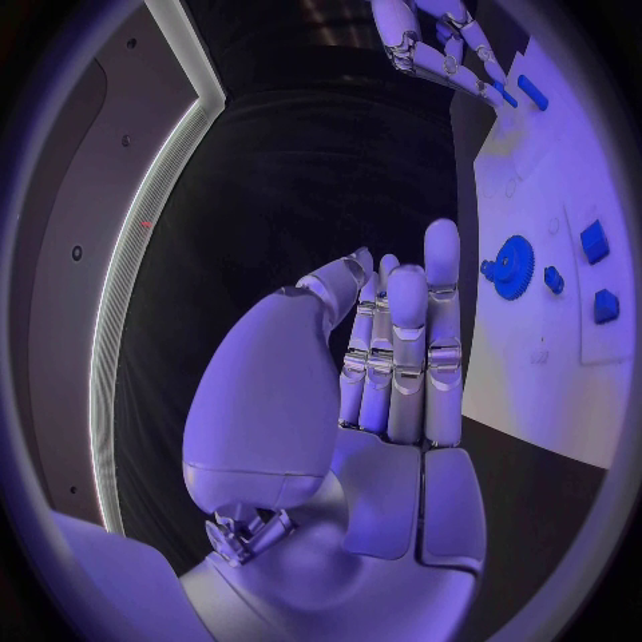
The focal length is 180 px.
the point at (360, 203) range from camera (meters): 0.682
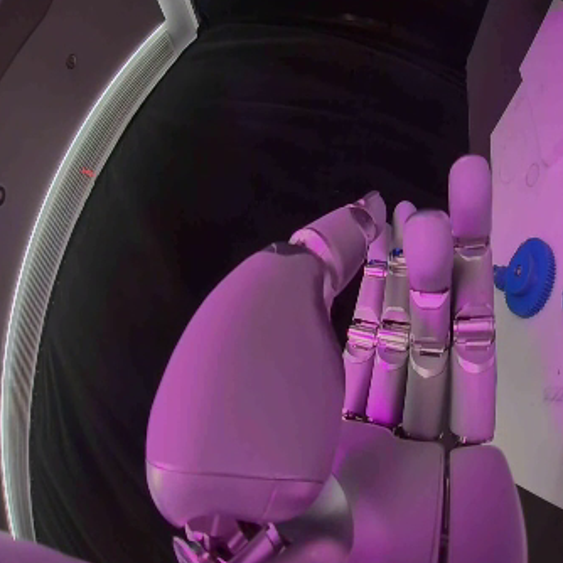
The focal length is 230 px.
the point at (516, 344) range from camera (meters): 0.136
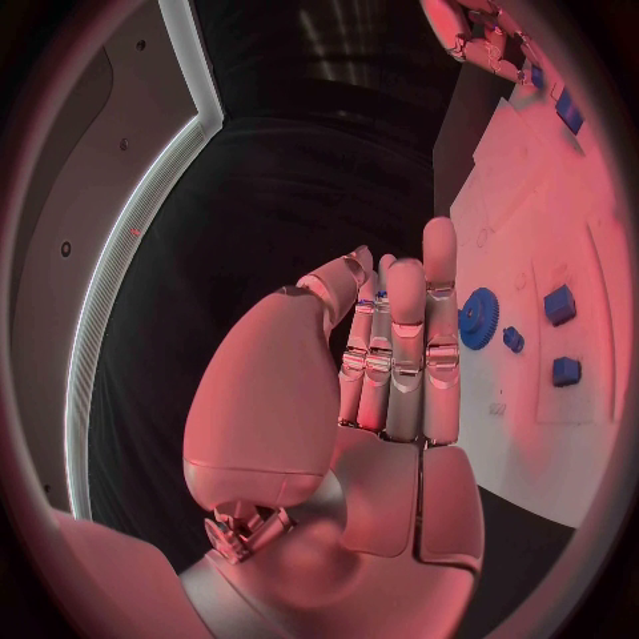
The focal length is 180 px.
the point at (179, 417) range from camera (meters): 0.587
